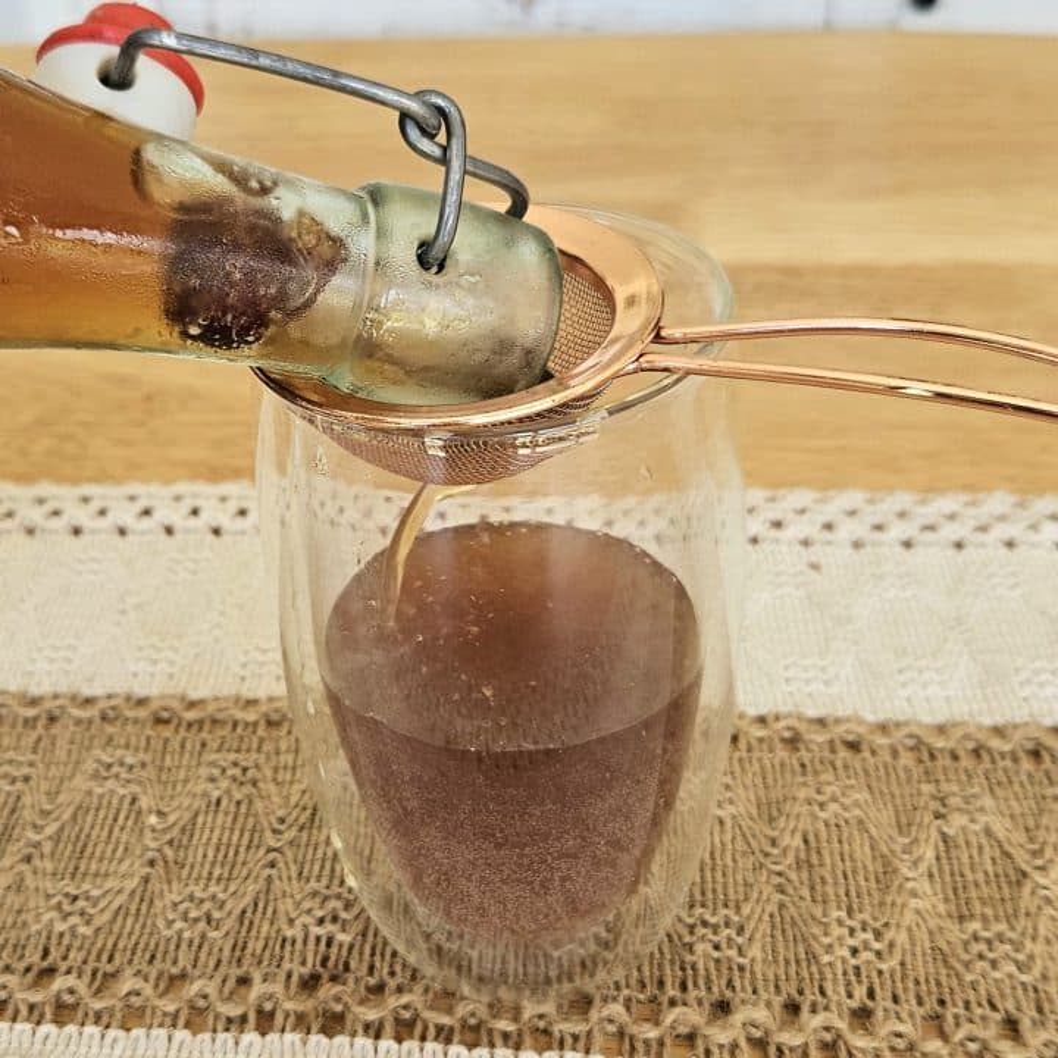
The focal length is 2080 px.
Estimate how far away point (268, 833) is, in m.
0.404
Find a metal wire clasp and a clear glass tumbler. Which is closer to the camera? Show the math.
Metal wire clasp: pixel (407, 106), depth ≈ 30.0 cm
Clear glass tumbler: pixel (522, 667), depth ≈ 34.6 cm
Depths: 30.0 < 34.6
Closer to the camera: metal wire clasp
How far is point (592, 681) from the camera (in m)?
0.345
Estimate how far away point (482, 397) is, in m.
0.319
